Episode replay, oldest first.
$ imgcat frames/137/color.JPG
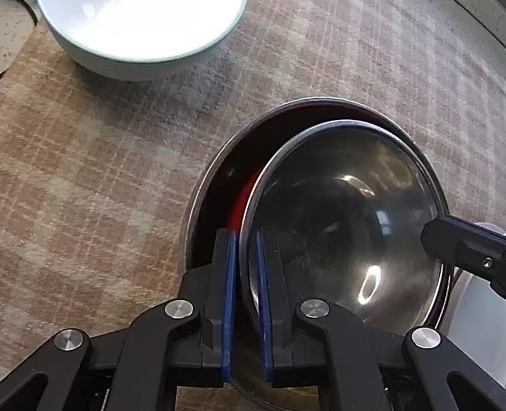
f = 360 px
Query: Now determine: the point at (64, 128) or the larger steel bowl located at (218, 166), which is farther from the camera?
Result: The point at (64, 128).
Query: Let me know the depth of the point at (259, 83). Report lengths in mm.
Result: Its depth is about 223 mm.
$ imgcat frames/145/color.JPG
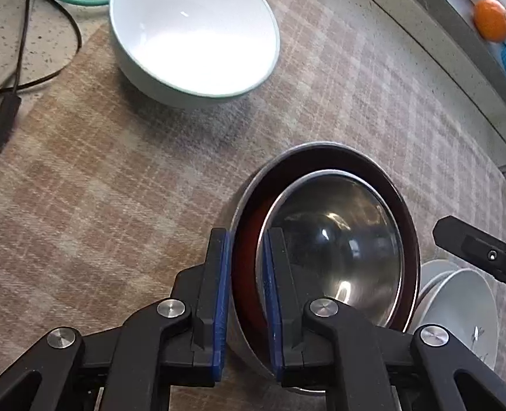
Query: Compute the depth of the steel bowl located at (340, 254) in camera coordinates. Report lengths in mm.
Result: About 185 mm from the camera.
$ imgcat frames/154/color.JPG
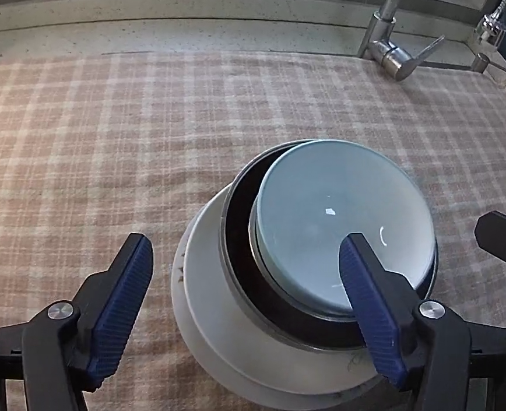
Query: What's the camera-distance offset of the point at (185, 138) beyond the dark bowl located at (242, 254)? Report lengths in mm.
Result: Just about 166 mm.
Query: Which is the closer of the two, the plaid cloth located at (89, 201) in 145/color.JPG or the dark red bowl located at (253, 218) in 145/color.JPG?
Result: Going with the dark red bowl.
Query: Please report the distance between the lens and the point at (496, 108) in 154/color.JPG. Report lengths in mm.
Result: Maybe 491 mm.
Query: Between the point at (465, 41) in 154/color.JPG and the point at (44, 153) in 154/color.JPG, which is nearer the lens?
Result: That's the point at (44, 153) in 154/color.JPG.
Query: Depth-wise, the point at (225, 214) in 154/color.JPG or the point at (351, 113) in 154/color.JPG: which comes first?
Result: I'd say the point at (225, 214) in 154/color.JPG.
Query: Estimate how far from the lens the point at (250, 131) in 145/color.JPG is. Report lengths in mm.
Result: Estimated at 261 mm.
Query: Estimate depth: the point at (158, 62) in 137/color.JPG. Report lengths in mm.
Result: 139 mm.
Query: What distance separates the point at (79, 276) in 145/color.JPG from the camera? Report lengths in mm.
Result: It's 191 mm away.
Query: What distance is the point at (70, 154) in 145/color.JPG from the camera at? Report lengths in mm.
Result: That's 197 mm.
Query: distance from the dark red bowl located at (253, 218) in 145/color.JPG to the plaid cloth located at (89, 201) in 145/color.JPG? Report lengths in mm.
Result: I get 103 mm.
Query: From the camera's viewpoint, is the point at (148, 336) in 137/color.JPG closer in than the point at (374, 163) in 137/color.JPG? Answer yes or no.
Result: yes
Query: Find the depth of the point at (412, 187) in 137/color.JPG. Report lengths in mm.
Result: Close to 168 mm.
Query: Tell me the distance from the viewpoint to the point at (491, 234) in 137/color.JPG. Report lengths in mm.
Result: The depth is 144 mm.
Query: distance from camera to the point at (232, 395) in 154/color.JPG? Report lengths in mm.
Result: 252 mm.
